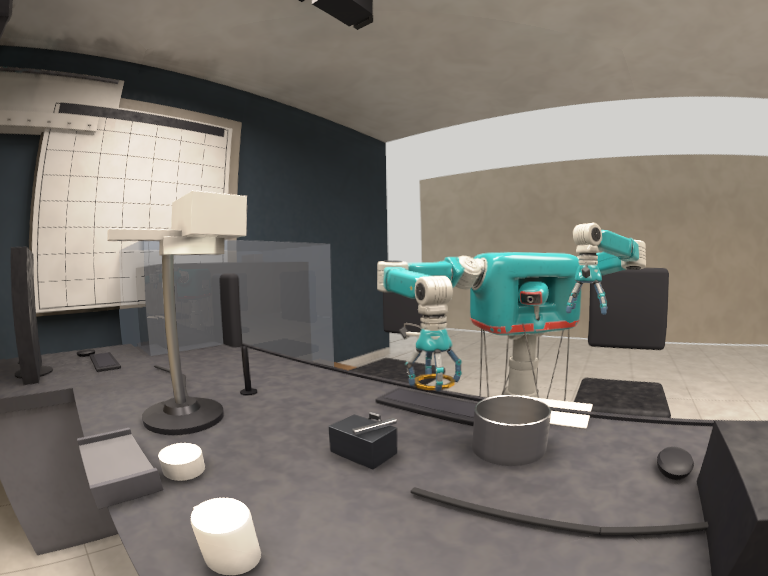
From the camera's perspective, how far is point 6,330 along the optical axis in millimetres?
1404

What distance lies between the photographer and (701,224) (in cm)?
384.3

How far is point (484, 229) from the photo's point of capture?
244.60 inches

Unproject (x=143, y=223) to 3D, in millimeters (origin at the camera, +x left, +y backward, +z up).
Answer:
(1796, -2180, 482)

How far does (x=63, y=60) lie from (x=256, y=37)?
5.356 ft

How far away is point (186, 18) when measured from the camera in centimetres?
167.9

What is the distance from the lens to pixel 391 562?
40.5 cm

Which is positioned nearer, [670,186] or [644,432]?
[644,432]

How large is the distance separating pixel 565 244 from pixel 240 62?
17.368 feet

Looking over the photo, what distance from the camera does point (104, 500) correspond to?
42.1cm

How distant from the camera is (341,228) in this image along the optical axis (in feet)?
13.478

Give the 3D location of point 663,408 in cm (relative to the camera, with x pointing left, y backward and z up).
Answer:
(-130.2, -121.2, -56.1)

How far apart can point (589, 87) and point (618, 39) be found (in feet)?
2.931

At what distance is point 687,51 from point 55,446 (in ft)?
15.481

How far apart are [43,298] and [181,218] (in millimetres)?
1849

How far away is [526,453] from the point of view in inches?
25.62

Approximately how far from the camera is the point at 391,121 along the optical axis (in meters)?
3.991

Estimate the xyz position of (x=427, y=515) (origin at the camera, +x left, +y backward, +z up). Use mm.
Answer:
(-75, -518, -393)

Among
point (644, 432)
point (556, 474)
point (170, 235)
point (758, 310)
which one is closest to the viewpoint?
point (556, 474)

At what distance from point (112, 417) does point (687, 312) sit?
6472 millimetres

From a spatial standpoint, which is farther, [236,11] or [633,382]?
[236,11]

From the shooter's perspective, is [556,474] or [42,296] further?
[42,296]

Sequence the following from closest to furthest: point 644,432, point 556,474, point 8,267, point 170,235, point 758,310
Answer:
point 556,474
point 644,432
point 170,235
point 8,267
point 758,310
